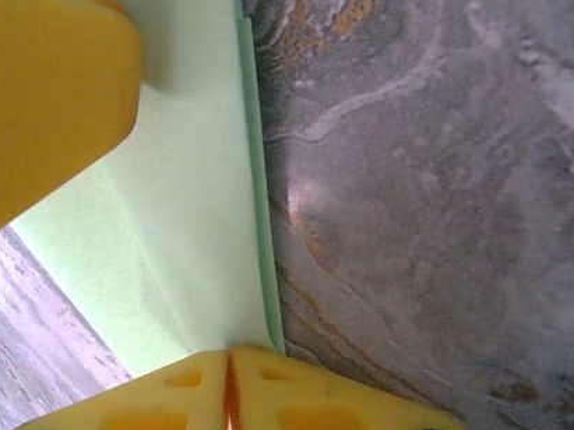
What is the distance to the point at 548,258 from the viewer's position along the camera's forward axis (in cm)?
6.5

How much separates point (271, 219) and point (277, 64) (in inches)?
0.90

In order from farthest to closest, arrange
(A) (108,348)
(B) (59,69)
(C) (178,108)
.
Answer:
(A) (108,348) > (C) (178,108) > (B) (59,69)

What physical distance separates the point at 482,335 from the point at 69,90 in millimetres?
58

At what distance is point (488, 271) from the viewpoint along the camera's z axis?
69 millimetres

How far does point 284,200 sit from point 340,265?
0.012 meters

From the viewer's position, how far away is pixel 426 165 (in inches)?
2.65

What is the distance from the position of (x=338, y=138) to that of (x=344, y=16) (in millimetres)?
15

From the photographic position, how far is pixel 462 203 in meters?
0.067

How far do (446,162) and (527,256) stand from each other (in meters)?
0.014

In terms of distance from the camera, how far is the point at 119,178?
0.293 ft

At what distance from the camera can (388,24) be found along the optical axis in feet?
0.207

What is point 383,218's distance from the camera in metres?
0.073

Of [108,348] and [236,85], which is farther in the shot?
[108,348]

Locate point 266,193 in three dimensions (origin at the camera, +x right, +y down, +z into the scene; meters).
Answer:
(-0.003, -0.003, 0.078)

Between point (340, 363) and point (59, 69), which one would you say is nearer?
point (59, 69)

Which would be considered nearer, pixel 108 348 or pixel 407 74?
pixel 407 74

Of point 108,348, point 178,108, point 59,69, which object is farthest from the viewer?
point 108,348

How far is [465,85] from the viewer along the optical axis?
6.2cm

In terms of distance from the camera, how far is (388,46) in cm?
6.4

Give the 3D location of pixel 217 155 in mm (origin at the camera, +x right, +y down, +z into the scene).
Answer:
(-10, -9, 78)

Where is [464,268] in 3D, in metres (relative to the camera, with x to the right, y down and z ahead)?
(0.022, 0.006, 0.070)
